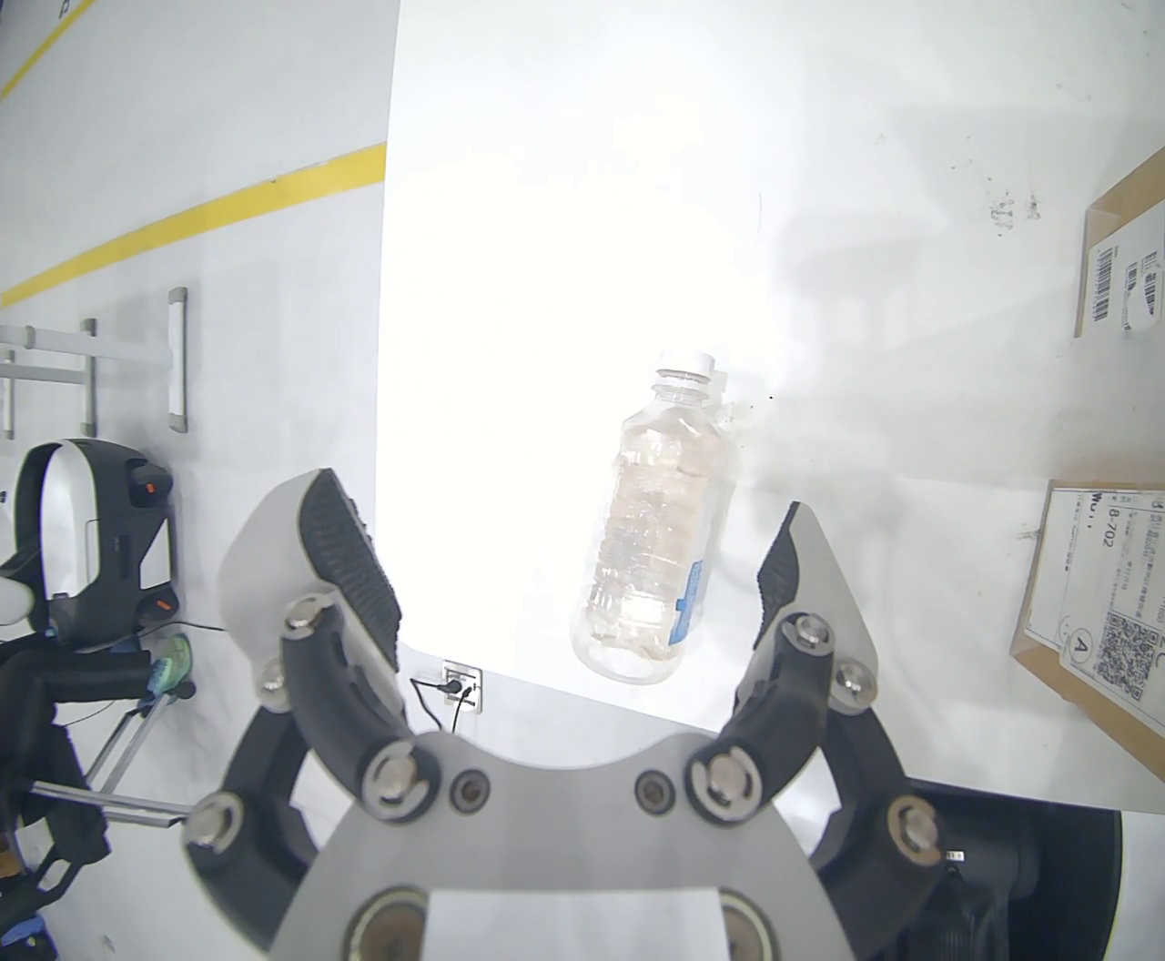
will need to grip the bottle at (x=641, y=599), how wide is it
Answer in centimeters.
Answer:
6.5
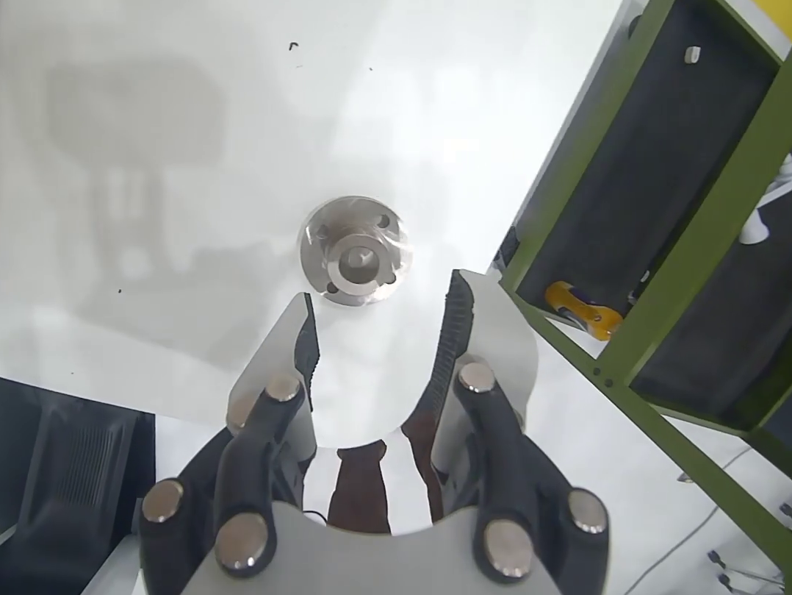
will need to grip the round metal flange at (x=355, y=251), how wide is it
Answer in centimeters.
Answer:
5.4
